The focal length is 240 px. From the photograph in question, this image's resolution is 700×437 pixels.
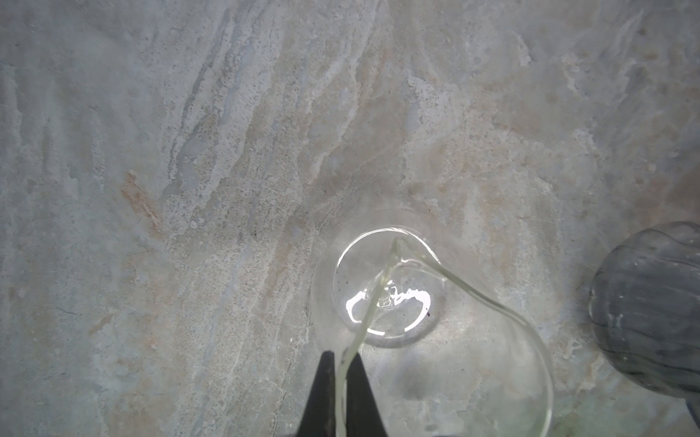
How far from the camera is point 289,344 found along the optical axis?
0.204 metres

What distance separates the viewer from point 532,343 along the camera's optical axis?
0.625 feet

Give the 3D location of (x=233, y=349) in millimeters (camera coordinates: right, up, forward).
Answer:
(-95, -100, 208)

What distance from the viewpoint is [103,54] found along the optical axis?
20.1 cm

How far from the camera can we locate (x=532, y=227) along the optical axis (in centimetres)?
18.5

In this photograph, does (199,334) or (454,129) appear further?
(199,334)

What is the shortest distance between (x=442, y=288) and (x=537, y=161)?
0.371ft

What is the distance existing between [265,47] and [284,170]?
0.295 ft

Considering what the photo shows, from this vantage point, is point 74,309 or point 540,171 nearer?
point 540,171

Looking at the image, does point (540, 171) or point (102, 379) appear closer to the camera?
point (540, 171)

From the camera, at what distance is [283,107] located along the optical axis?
0.193 metres

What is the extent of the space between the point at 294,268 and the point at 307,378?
0.286 ft

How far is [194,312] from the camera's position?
208mm

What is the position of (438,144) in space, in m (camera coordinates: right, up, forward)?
(0.071, 0.057, 0.187)

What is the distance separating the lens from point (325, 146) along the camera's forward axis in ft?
0.633

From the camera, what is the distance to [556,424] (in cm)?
19.2

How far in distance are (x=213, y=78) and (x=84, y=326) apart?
0.759 feet
